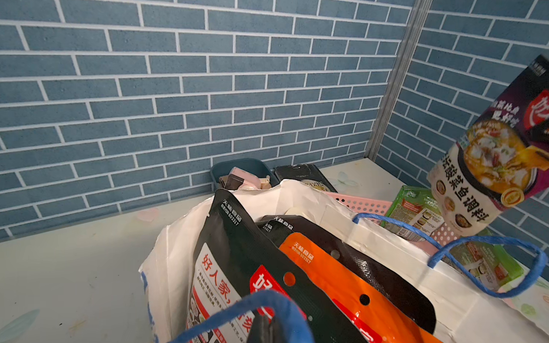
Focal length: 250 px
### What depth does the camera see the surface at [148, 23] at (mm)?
467 mm.

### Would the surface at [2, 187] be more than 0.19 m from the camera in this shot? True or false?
True.

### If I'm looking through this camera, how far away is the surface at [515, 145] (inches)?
14.7 in.

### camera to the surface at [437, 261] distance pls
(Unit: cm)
25.4 cm.

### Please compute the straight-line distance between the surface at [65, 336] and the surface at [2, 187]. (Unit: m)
0.307 m.

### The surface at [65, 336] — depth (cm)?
37.6 cm.

